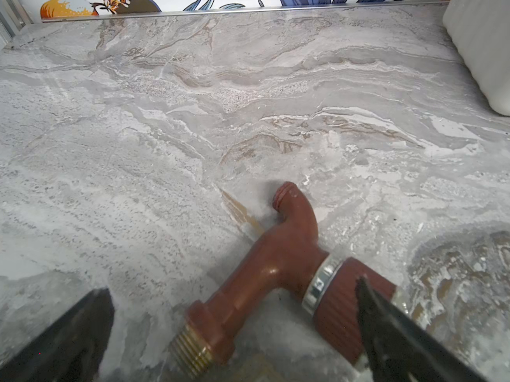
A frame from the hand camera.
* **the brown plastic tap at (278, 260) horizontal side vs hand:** right
